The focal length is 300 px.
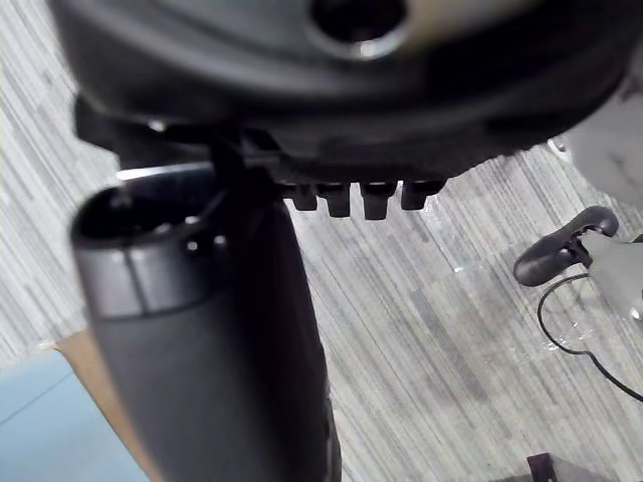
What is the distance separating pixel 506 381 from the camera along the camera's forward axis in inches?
27.33

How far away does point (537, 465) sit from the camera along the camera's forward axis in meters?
0.68

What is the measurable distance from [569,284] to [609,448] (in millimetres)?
421

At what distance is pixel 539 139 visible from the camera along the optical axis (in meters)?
0.06

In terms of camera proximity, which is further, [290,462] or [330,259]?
[330,259]

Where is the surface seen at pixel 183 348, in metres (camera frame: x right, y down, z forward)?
(-0.022, 0.016, 0.046)

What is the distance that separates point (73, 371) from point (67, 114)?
0.69 m

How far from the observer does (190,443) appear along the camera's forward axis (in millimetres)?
51

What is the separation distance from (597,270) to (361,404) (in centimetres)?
62.5

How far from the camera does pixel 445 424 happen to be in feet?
2.48

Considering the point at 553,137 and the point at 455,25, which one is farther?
the point at 553,137

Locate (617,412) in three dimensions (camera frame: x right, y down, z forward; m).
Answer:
(0.639, 0.365, 0.654)

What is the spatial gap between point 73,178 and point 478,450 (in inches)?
52.24

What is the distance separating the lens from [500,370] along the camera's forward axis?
691 mm

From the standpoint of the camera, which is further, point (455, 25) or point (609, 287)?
point (609, 287)

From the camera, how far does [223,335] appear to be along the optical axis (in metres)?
0.05

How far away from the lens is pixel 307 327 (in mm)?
74

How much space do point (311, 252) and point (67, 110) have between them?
760 millimetres

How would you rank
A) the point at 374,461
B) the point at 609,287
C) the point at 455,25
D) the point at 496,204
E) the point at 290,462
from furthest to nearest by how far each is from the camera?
1. the point at 374,461
2. the point at 496,204
3. the point at 609,287
4. the point at 290,462
5. the point at 455,25

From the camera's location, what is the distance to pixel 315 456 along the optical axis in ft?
0.23

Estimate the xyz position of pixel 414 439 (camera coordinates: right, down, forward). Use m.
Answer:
(0.224, 0.503, 0.794)

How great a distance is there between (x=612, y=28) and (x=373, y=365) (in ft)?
2.66

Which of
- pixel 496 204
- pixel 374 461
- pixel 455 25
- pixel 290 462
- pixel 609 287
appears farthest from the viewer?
pixel 374 461
